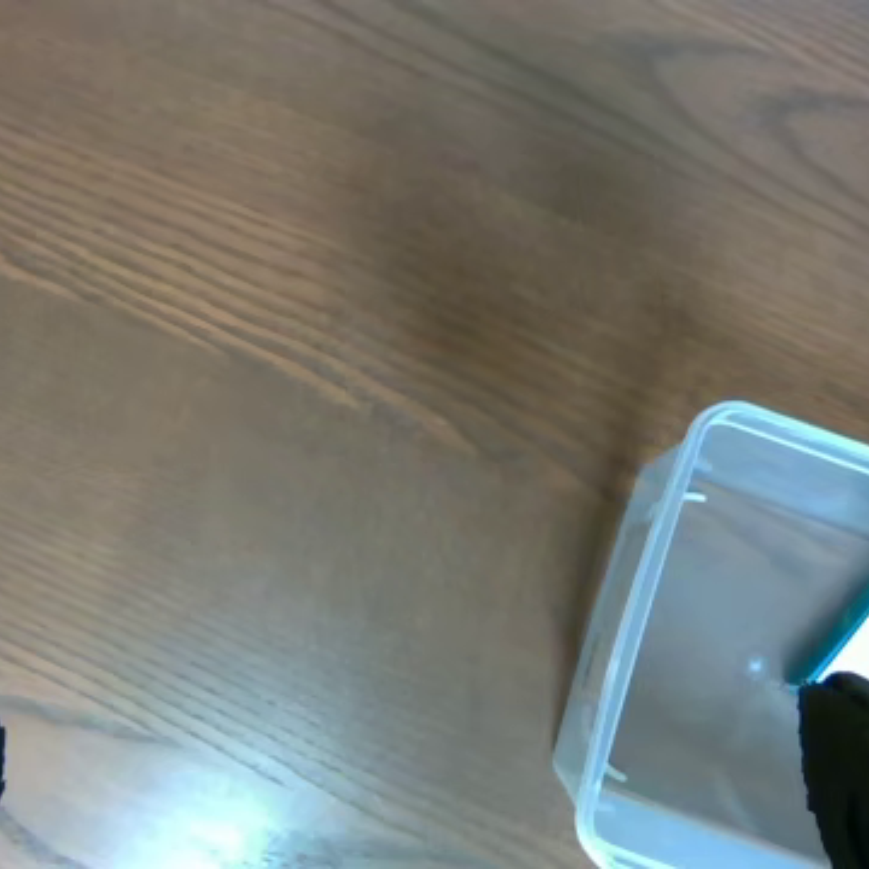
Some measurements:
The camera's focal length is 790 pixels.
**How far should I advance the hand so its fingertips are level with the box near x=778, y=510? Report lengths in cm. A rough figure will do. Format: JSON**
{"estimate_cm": 28}

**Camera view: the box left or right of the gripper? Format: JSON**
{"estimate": "right"}

